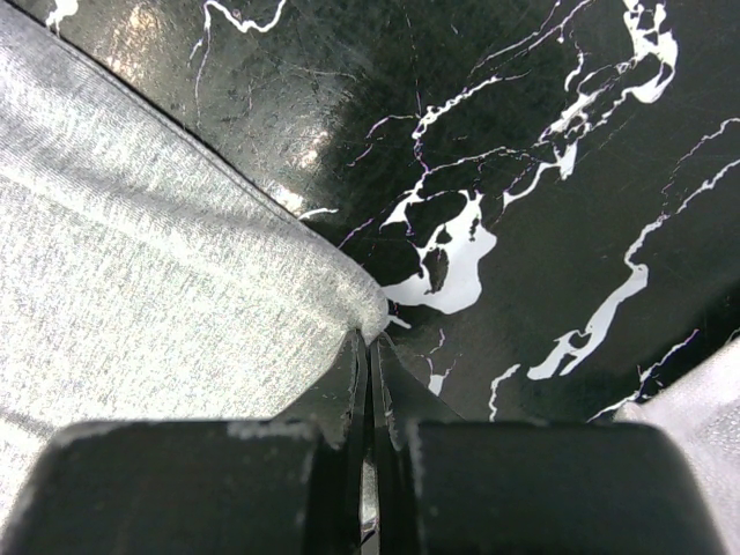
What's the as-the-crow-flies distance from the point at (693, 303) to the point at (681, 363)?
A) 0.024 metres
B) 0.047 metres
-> A
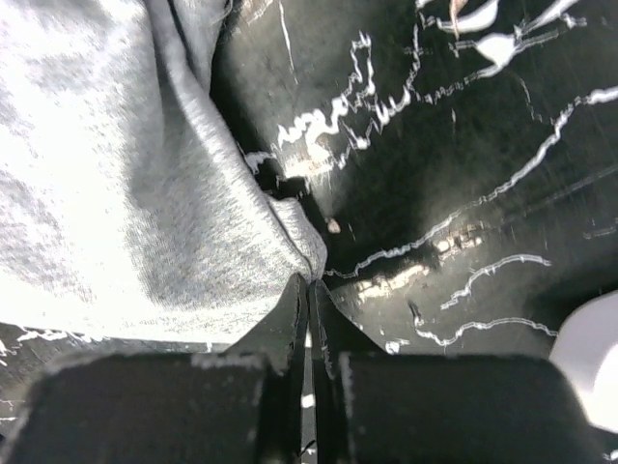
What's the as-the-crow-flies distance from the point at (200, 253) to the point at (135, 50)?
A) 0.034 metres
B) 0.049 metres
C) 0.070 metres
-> C
